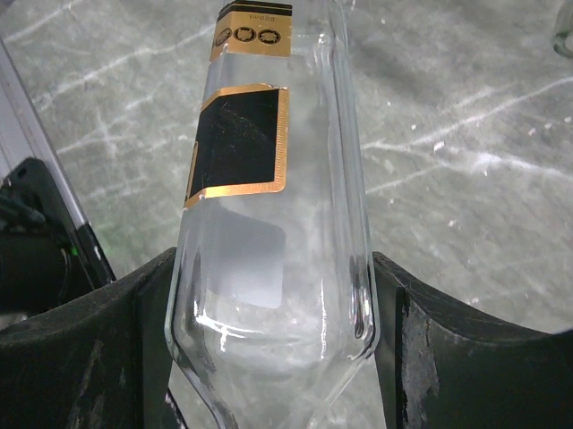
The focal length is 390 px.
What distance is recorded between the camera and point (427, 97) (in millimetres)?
247

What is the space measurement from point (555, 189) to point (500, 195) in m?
0.029

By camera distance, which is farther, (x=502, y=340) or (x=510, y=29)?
(x=510, y=29)

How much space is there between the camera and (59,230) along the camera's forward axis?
31.6cm

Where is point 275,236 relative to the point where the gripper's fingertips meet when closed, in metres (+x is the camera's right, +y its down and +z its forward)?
(0.000, -0.011, -0.027)

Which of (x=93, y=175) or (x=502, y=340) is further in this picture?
(x=93, y=175)

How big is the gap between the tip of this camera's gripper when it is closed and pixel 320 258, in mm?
32

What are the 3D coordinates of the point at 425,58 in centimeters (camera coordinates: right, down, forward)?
(9.1, -10.2, 25.0)

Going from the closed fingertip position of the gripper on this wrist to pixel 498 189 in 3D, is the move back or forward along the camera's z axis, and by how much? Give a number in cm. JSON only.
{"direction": "forward", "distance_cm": 7.8}

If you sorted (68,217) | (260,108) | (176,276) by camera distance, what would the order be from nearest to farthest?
(176,276) < (260,108) < (68,217)

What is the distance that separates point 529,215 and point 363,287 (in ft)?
0.507

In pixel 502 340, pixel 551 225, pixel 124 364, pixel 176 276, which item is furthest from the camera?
pixel 551 225

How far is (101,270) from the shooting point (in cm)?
31.0

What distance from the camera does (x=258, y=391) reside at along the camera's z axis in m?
0.111

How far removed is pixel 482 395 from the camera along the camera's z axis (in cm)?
6.1

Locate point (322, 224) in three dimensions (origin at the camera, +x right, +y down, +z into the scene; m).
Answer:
(0.012, 0.003, 0.126)

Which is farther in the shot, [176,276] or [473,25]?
[473,25]

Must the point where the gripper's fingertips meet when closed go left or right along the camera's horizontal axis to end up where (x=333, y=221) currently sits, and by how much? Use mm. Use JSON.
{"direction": "right", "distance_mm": 19}

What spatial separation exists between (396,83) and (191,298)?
0.205 m

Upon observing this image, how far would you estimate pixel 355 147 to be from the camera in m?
0.147

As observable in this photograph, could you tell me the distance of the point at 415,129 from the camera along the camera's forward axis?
0.811ft

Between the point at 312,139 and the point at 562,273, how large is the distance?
0.566ft

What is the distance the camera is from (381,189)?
24.9cm

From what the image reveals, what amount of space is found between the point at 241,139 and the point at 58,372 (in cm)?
9.2

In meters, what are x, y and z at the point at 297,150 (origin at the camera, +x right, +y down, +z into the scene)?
(0.004, -0.023, 0.137)

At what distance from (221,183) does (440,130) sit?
16.9 cm

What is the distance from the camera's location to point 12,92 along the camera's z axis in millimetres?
369
